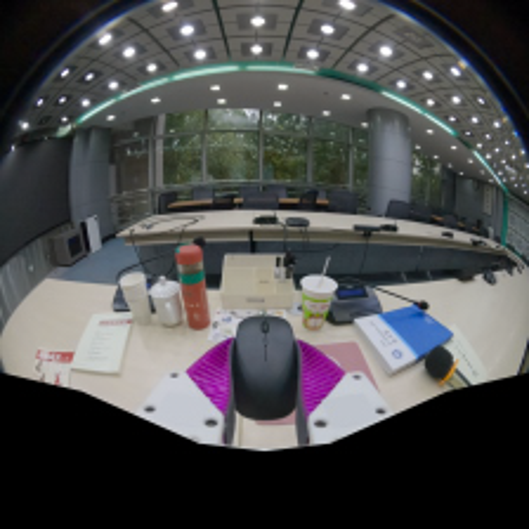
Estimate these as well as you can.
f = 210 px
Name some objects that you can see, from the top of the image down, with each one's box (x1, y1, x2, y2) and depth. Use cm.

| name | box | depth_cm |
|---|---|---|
| red thermos bottle | [177, 246, 210, 331] | 45.7 |
| beige desk organizer box | [220, 255, 295, 309] | 64.2 |
| white cup | [118, 272, 151, 324] | 46.4 |
| white green paper cup | [300, 274, 338, 331] | 46.7 |
| white ceramic lidded mug | [149, 276, 182, 326] | 48.1 |
| blue white book | [354, 305, 453, 375] | 43.3 |
| white paper booklet | [208, 309, 286, 342] | 55.7 |
| pink folder | [255, 342, 378, 425] | 43.6 |

